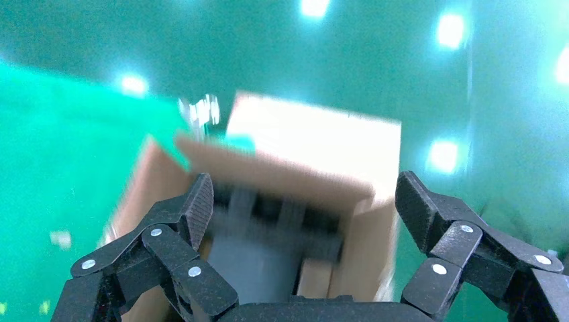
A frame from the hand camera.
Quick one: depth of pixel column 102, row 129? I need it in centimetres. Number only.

52.7

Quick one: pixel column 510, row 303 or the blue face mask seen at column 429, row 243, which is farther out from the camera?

not in the image

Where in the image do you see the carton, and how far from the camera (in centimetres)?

column 323, row 141, 54.0 centimetres

